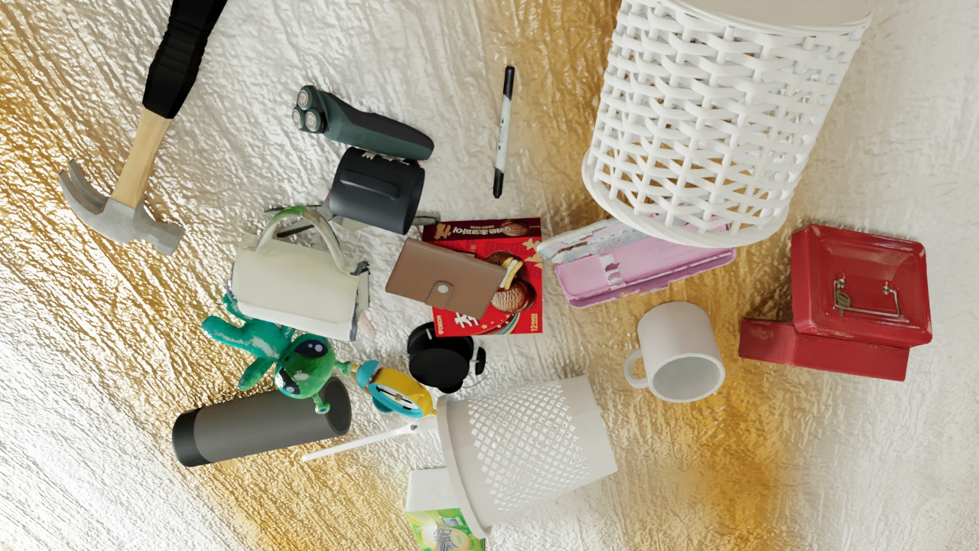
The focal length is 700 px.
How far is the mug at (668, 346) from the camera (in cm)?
88.2
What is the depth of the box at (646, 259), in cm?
78.2
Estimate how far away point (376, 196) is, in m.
0.660
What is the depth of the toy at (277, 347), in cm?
88.9
